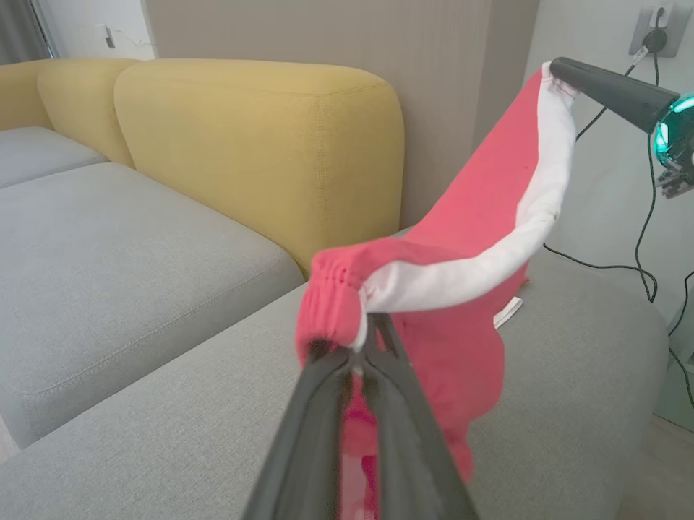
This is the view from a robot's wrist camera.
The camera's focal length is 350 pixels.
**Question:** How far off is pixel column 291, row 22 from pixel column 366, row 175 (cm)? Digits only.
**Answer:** 55

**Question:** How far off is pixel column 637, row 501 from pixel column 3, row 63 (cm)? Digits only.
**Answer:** 408

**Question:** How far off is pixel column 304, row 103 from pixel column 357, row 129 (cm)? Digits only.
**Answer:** 11

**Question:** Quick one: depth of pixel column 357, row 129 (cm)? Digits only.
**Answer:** 73

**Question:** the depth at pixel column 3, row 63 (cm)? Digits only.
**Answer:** 253

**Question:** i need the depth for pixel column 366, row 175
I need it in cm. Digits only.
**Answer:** 79

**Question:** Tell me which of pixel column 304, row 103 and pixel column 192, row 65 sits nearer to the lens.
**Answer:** pixel column 304, row 103

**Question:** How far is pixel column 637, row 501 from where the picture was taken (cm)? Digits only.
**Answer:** 62

